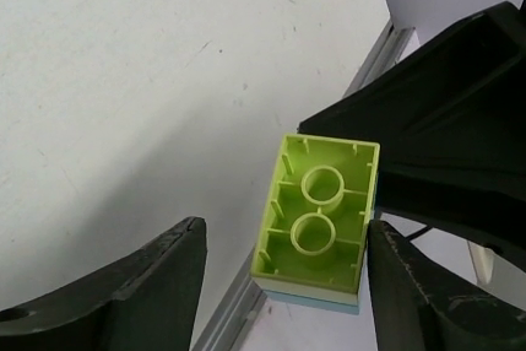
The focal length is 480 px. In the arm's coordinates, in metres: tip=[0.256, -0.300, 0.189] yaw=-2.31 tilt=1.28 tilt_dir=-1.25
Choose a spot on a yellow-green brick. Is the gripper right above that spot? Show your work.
Yellow-green brick: pixel (318, 226)
Going straight down, the gripper lands at: (285, 228)
Gap right in the image ≈ 0.000 m
Gap up in the image ≈ 0.000 m
Image right, in the arm's axes = (cos(yaw), sin(yaw)) = (cos(-2.31), sin(-2.31)) = (-0.674, -0.739)
Image up, in the arm's axes = (-sin(yaw), cos(yaw)) = (0.739, -0.674)
Move = gap right × image right + gap up × image up = 0.000 × (-0.674, -0.739) + 0.000 × (0.739, -0.674) = (0.000, 0.000) m
Goal = tip + move = (0.256, -0.300) + (0.000, 0.000) = (0.256, -0.300) m
Length of the move = √(0.000² + 0.000²) = 0.000 m
Lined up (within 0.02 m)? 0.000 < 0.02, so yes
